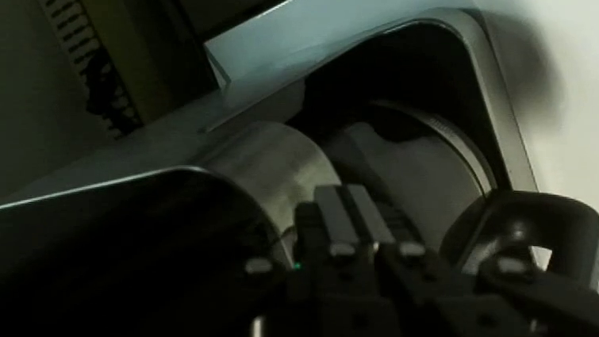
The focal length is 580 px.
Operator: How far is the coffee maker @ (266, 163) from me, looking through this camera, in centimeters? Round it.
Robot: ~21 cm
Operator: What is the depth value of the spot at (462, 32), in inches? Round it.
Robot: ~16 in
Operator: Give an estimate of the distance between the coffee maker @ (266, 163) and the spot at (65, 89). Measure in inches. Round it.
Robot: ~20 in
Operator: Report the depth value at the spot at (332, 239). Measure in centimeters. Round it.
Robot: ~14 cm
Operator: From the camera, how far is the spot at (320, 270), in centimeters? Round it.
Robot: ~12 cm
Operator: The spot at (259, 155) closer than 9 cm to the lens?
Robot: no
